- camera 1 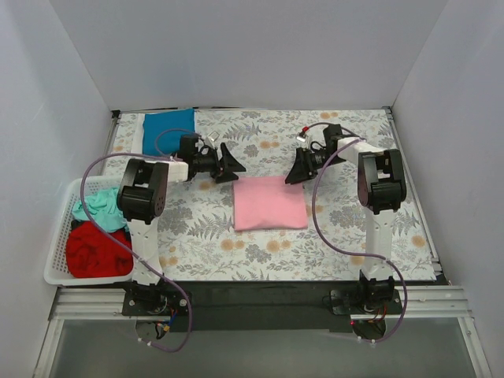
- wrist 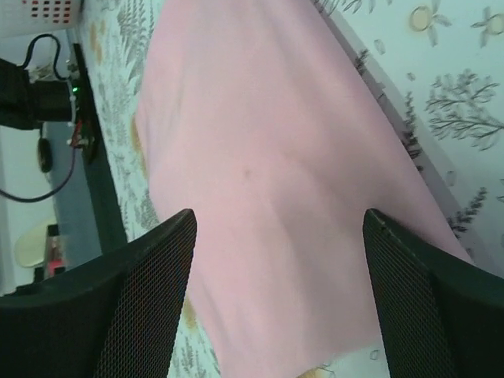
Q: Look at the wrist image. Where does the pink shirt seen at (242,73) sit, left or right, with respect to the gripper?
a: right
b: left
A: b
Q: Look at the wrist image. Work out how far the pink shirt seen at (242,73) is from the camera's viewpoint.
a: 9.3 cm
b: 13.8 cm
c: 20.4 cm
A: c
